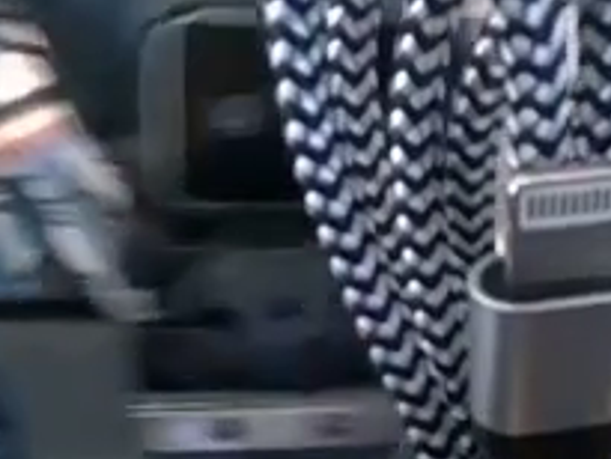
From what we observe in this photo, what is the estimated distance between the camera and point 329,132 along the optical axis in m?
0.071

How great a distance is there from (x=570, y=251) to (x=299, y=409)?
11.5cm

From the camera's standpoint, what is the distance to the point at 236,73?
17.4 cm

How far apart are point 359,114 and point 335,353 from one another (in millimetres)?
113

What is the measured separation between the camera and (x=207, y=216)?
0.607 ft

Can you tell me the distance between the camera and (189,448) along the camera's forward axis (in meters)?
0.176

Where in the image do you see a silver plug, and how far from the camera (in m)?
(555, 287), 0.069 m

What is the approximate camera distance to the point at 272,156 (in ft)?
0.602

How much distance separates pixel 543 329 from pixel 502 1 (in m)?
0.023

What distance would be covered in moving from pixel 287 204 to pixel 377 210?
114mm

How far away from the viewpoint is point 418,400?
7.5cm

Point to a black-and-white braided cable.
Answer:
(552, 108)

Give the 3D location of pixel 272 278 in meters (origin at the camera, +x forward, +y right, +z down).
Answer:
(0.180, -0.006, 0.009)

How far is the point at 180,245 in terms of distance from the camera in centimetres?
18.3

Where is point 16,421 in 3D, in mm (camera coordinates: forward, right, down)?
(147, -43, 29)

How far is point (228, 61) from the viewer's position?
0.175 m
